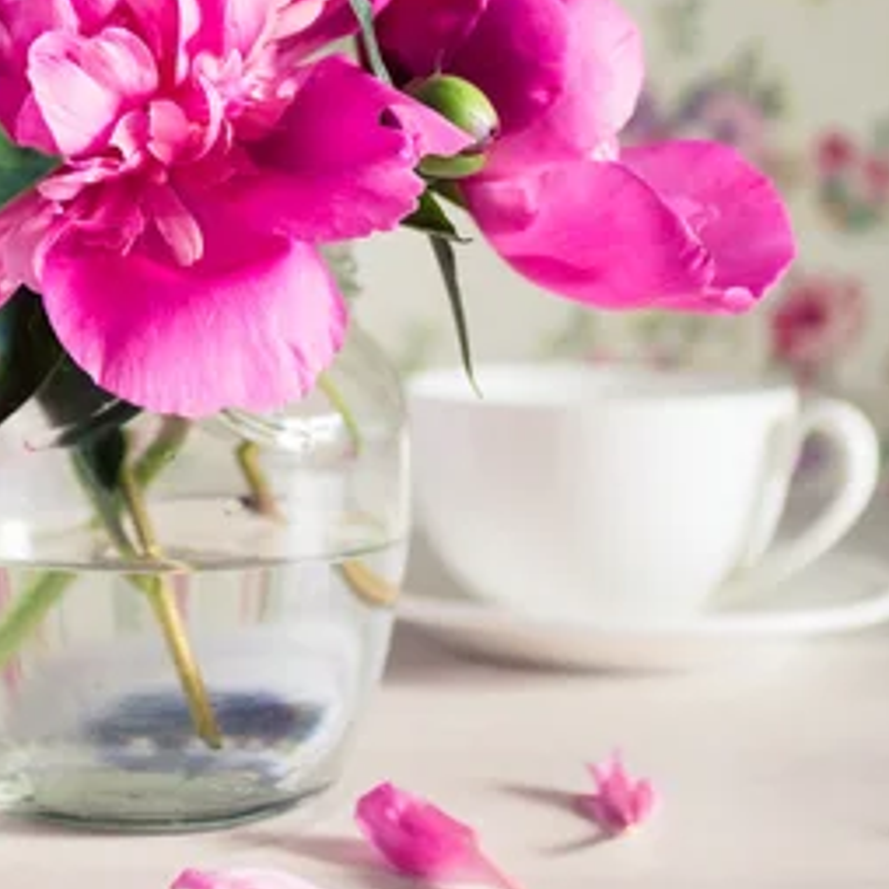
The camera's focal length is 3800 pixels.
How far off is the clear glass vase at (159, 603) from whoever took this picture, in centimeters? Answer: 81.1 centimeters
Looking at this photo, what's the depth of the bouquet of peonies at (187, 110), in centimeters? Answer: 73.7 centimeters
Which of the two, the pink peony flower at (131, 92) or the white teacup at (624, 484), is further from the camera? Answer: the white teacup
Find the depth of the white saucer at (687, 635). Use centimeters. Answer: 98.9 centimeters
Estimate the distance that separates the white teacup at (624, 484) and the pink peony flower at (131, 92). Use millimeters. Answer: 316 millimeters
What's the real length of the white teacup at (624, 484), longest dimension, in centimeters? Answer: 12.2 centimeters
